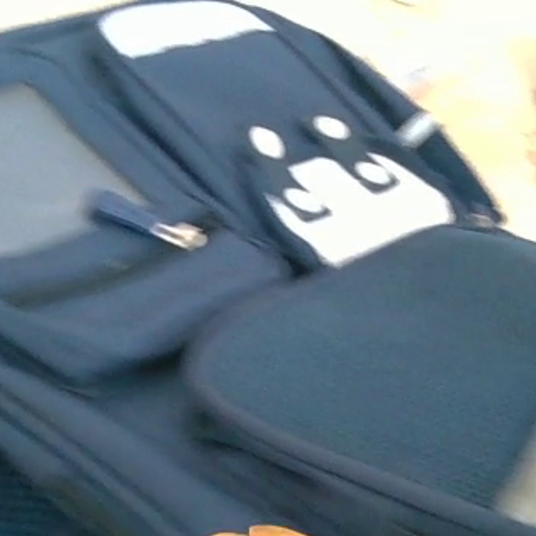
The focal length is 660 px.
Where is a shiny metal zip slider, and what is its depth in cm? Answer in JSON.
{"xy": [112, 207], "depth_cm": 24.7}
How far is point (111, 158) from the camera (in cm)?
26.4
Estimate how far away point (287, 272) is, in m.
0.262
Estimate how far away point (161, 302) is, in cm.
22.1
